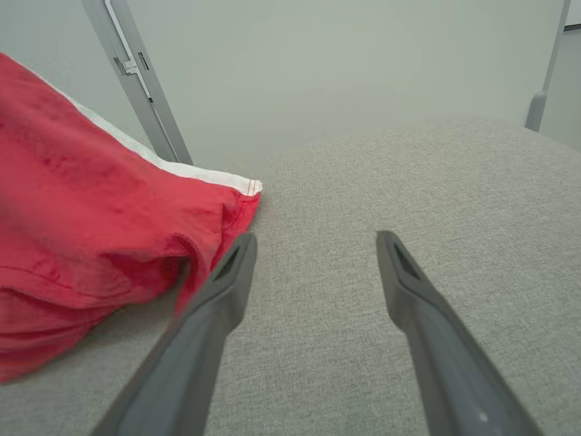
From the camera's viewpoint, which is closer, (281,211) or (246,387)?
(246,387)

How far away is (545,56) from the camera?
704 mm

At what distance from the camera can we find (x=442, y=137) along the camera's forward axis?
0.37m

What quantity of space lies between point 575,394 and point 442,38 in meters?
0.75

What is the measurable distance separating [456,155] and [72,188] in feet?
1.16

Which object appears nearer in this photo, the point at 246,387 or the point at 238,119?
the point at 246,387

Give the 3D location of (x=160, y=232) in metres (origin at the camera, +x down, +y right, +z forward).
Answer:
(0.009, -0.085, 0.200)

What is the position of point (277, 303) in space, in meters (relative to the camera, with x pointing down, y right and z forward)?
(0.058, -0.009, 0.205)

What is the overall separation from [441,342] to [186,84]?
72.3 cm

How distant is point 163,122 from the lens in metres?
0.70

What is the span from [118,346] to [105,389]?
2.7 centimetres

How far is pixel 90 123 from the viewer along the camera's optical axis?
0.744 ft

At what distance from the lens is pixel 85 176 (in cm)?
20.5

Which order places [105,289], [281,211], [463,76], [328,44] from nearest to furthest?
[105,289] → [281,211] → [328,44] → [463,76]

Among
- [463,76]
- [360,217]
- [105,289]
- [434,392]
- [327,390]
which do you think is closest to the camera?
[434,392]

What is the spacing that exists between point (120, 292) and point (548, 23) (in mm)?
1007

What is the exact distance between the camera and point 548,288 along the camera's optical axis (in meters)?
0.18

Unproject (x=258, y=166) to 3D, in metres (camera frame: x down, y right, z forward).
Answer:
(-0.065, -0.040, 0.383)

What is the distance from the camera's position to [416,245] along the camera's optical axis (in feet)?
0.73

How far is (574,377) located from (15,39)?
3.013 feet

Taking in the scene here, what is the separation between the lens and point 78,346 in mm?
206

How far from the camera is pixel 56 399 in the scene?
0.592 ft

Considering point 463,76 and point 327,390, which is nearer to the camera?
point 327,390
